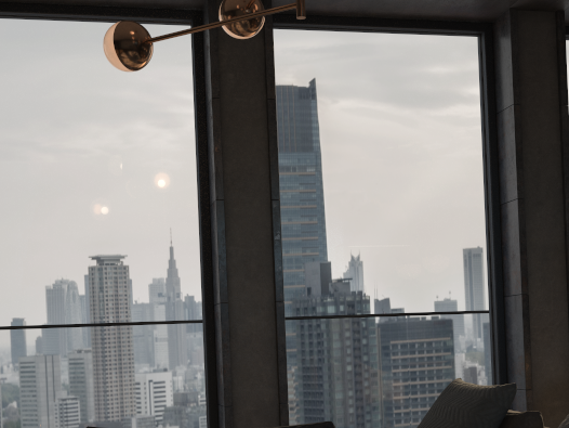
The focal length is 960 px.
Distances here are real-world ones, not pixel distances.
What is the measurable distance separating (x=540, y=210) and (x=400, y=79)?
1.23 metres

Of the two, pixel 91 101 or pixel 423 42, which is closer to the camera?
pixel 91 101

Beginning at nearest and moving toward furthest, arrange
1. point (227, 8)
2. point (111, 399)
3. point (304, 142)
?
point (227, 8)
point (111, 399)
point (304, 142)

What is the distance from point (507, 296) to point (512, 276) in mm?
159

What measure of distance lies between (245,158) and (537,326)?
2117 millimetres

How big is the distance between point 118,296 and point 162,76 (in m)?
1.36

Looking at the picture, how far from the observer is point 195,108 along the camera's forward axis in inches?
236

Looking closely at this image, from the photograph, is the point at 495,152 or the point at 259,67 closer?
the point at 259,67

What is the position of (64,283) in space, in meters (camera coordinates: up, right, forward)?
(-0.41, -1.30, 5.67)

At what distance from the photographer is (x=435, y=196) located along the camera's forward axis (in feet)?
20.5

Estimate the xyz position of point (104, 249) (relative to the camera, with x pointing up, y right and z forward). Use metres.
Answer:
(-0.22, -1.07, 5.75)

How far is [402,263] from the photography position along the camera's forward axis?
20.1 ft

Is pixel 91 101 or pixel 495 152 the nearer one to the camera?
pixel 91 101

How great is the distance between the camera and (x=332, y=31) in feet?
20.5

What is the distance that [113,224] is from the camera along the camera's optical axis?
5.78 m

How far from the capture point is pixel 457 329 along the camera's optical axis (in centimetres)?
615

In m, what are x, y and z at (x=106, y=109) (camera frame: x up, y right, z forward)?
(0.61, -1.06, 5.88)

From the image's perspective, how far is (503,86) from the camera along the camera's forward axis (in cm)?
628

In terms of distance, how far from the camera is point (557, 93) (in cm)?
624

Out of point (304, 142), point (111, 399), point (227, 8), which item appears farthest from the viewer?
point (304, 142)

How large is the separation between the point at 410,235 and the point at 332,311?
716mm

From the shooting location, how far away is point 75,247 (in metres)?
5.72

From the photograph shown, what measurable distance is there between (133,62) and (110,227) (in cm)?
217
